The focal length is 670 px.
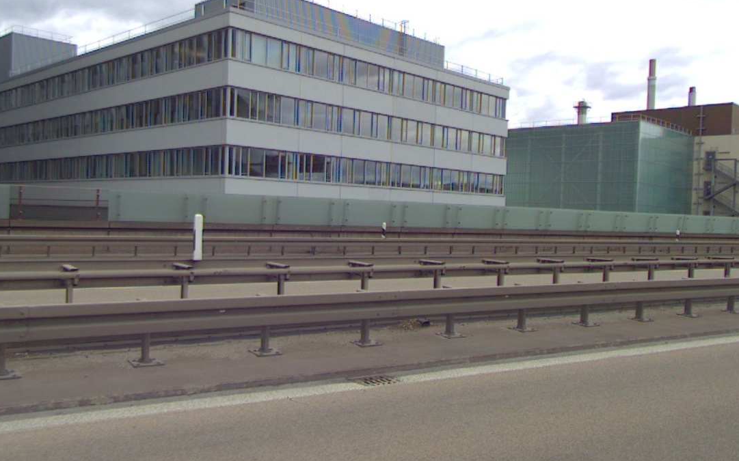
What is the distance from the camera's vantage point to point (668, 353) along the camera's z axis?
8437 millimetres

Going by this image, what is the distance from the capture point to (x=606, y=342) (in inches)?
361

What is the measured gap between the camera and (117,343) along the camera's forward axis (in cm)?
692

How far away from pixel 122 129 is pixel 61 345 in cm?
4781

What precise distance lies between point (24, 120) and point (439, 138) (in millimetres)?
40563

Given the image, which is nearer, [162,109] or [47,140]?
[162,109]

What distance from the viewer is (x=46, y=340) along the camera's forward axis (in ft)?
21.4

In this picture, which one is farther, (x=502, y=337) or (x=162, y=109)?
(x=162, y=109)

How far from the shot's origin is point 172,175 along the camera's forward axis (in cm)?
4634

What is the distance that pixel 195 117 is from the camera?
44.5 metres

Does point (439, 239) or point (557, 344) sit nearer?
point (557, 344)

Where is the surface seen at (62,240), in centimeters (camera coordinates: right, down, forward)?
(-916, 30, 1919)

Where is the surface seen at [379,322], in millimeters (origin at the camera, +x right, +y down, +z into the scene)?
(110, 1174, 9054)

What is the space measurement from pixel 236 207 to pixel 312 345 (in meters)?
16.9

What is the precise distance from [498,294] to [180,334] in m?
4.09

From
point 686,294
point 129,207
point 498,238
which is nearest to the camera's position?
point 686,294

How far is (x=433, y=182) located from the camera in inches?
2399

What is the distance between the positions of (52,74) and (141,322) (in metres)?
61.0

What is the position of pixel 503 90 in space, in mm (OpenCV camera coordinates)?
(13158, -13506, 69182)

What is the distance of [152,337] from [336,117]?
4463cm

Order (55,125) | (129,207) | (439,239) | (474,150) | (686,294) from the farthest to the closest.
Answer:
1. (474,150)
2. (55,125)
3. (439,239)
4. (129,207)
5. (686,294)

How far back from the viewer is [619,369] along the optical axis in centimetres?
744

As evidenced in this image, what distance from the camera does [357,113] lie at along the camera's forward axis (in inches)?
2077
